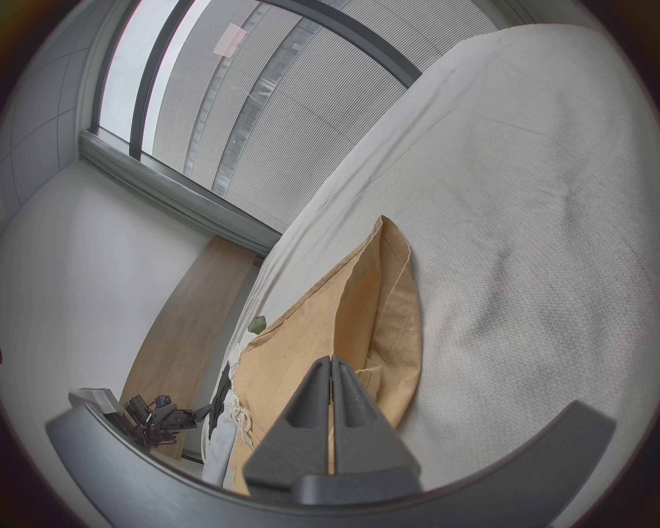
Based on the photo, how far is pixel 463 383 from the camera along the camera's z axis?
0.07 meters

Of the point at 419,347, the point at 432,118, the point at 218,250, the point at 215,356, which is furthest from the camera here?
the point at 218,250

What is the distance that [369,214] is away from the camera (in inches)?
11.08

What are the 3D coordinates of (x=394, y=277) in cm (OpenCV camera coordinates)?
(6.0, 1.1, 15.6)

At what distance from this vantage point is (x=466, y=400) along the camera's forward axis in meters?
0.07

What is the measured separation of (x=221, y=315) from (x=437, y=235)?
122.0 cm

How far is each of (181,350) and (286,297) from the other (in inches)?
34.87

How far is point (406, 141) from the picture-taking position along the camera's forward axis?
0.30 meters

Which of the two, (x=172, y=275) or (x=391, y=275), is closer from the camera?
(x=391, y=275)

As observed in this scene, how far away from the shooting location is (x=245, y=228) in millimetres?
1274

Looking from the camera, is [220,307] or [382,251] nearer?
[382,251]

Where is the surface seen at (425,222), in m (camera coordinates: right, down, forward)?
(0.100, -0.044, 0.168)

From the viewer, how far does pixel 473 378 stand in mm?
70

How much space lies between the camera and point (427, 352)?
0.10 meters

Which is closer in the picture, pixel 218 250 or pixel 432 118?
pixel 432 118

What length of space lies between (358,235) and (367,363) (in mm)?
199

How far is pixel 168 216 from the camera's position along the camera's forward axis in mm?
1182

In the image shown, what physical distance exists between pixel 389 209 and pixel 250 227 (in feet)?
4.17

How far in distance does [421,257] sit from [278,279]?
54.0 centimetres

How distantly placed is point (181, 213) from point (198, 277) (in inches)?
22.77

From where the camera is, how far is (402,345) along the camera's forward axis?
4.50 inches

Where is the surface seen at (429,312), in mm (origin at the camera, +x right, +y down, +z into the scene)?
(74, 35, 117)

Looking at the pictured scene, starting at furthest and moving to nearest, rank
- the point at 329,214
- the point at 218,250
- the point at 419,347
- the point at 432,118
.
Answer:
the point at 218,250
the point at 329,214
the point at 432,118
the point at 419,347
